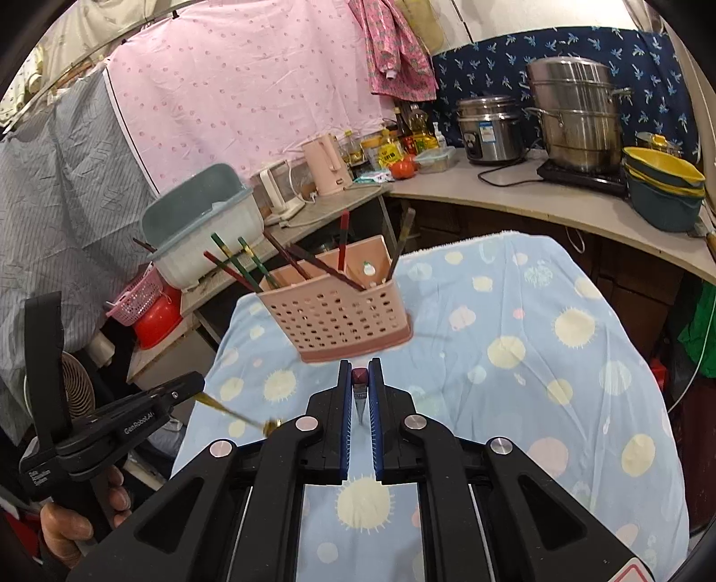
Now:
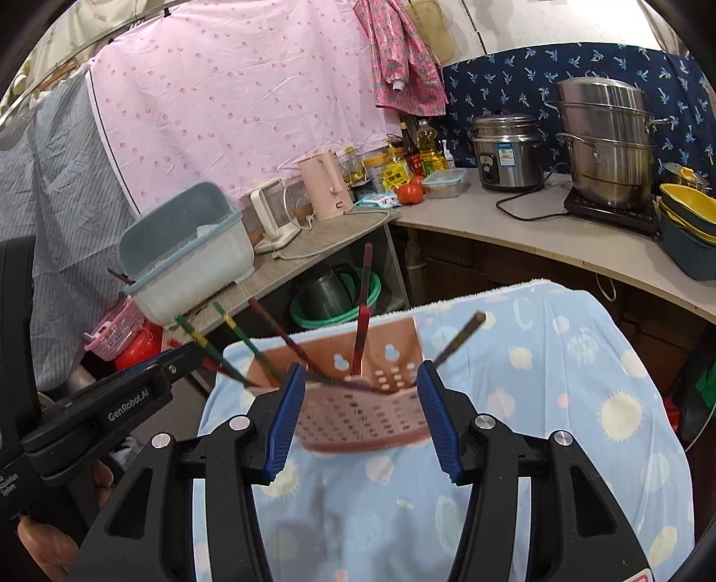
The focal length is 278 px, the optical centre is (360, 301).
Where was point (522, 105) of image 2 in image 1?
[505, 87]
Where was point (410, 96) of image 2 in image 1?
[403, 83]
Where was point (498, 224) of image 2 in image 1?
[478, 190]
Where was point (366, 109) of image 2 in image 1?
[363, 96]
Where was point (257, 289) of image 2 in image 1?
[266, 251]
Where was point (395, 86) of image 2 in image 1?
[388, 75]
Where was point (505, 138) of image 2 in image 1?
[486, 116]
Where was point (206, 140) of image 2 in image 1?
[219, 127]
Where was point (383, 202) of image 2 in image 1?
[378, 178]
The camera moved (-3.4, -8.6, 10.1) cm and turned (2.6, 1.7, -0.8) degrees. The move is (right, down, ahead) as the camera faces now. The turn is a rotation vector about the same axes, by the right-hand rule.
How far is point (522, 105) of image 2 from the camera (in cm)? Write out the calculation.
Same point in image 1: (505, 87)
Lens distortion: too large to triangulate
Depth ≈ 72.0 cm
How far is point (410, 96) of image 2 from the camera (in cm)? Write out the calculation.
Same point in image 1: (403, 83)
Lens distortion: too large to triangulate
Depth ≈ 99.0 cm
